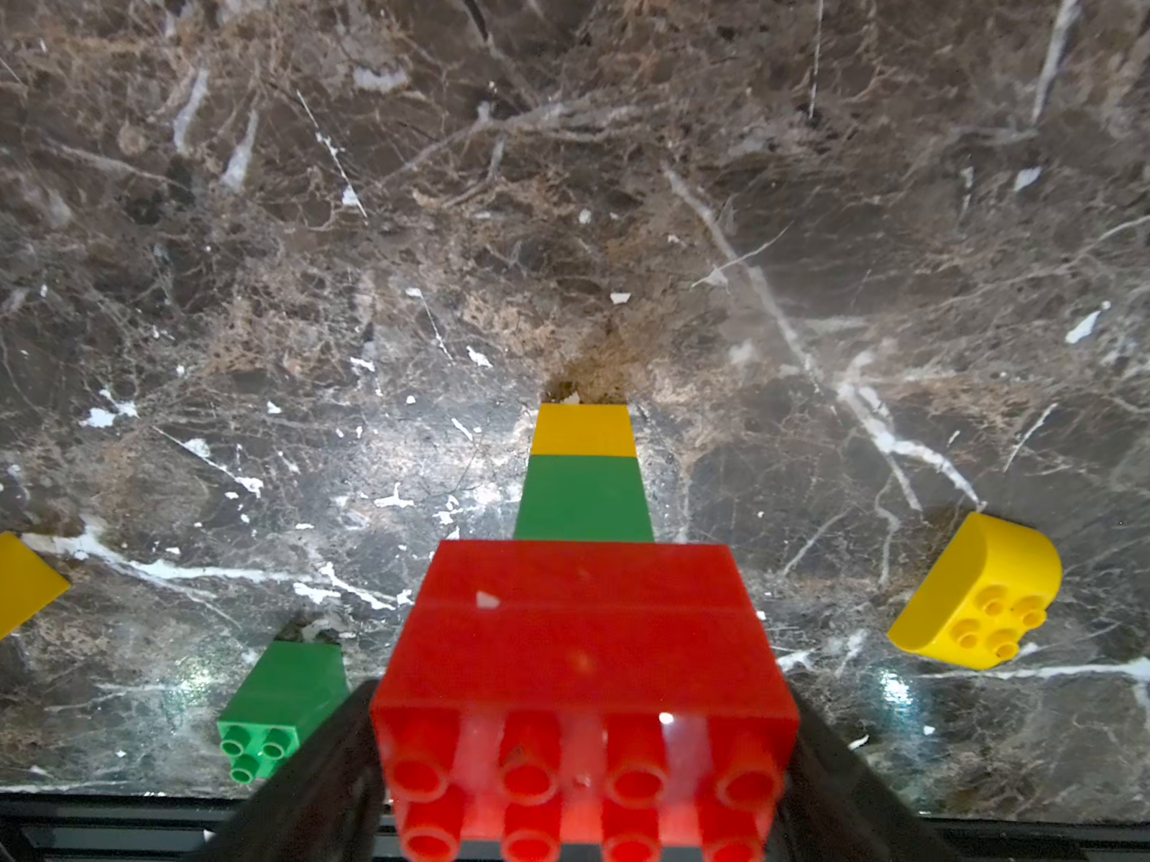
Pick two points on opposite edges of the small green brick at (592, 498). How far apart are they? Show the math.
Real span ≈ 3.2 cm
Edge pixels: (522, 497), (645, 499)
Apparent span = √((645 − 522)² + (499 − 497)²) = 123 px
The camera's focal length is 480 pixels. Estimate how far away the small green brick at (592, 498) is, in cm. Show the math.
Distance from the camera = focal length × real span / apparent span = 480 × 3.2 / 123 = 12.5 cm
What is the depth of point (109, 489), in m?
0.194
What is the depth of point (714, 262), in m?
0.156
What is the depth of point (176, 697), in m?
0.241
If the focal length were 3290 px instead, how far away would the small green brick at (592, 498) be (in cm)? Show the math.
Distance from the camera = focal length × real span / apparent span = 3290 × 3.2 / 123 = 85.6 cm
